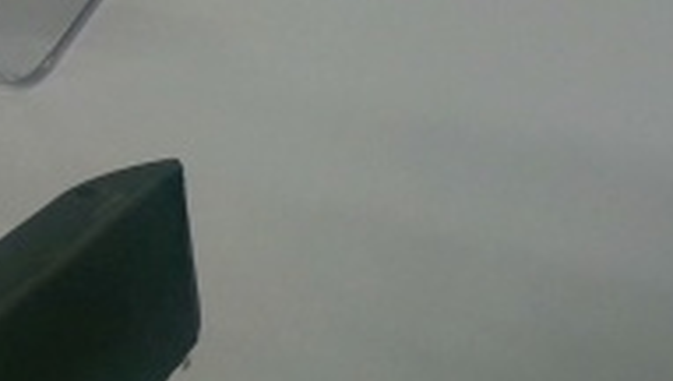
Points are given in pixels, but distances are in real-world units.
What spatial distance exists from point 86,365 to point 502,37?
0.151 metres

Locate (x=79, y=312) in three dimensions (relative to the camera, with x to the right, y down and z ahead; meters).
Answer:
(-0.023, 0.011, 0.076)

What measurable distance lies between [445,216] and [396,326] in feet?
0.092

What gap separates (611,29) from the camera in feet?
0.624

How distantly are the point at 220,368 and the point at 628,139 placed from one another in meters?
0.107

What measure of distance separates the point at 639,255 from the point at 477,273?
0.036 m

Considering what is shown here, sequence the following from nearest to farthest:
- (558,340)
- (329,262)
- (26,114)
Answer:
(558,340), (329,262), (26,114)

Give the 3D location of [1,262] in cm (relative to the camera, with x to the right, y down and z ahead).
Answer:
(-2.9, 0.6, 7.5)

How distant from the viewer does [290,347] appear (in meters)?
0.179

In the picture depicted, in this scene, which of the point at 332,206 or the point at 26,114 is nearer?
the point at 332,206

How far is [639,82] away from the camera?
0.180 m

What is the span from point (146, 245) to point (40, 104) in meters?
0.174

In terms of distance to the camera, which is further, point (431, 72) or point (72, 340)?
point (431, 72)

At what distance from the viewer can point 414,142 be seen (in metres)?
0.194

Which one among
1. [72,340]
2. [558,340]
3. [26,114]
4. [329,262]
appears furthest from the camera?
[26,114]

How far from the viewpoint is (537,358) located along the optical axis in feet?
0.519

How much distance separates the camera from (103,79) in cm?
24.0

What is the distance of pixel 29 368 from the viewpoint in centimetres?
7.1

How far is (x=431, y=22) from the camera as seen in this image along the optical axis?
8.30 inches

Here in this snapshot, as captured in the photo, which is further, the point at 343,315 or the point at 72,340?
the point at 343,315

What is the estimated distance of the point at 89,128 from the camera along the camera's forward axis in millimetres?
232

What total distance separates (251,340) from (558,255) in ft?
0.235

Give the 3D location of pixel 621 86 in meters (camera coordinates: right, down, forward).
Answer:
(0.071, -0.026, 0.181)
